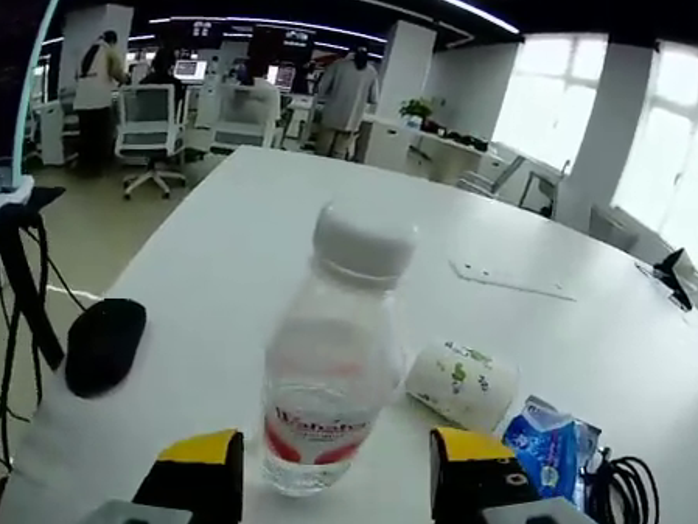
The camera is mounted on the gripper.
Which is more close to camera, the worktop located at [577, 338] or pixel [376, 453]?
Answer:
Pixel [376, 453].
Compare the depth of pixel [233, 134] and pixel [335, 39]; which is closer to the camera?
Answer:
Pixel [233, 134].
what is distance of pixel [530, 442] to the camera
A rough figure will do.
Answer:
0.2 m.
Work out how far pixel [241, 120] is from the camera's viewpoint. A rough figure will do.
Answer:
2.3 m.
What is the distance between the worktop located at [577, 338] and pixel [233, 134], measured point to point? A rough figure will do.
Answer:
2.4 m.
